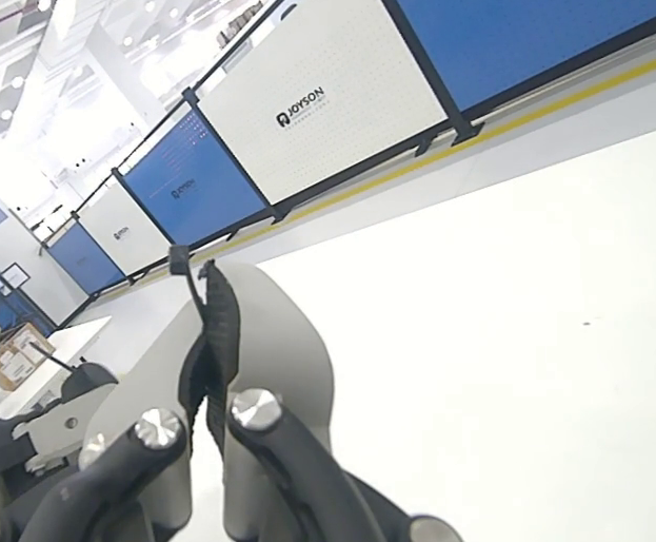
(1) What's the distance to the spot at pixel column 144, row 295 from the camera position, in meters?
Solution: Roughly 3.796 m from the viewpoint.
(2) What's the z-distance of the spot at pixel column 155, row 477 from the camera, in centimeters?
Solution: The spot at pixel column 155, row 477 sits about 7.5 cm away.
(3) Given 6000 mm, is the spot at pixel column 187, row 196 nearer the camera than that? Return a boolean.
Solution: True
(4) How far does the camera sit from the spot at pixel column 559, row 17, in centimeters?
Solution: The camera is 214.5 cm from the spot at pixel column 559, row 17.
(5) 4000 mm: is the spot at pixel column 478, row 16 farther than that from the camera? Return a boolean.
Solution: False
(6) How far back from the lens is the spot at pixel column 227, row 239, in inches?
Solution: 143.6 in, roughly.
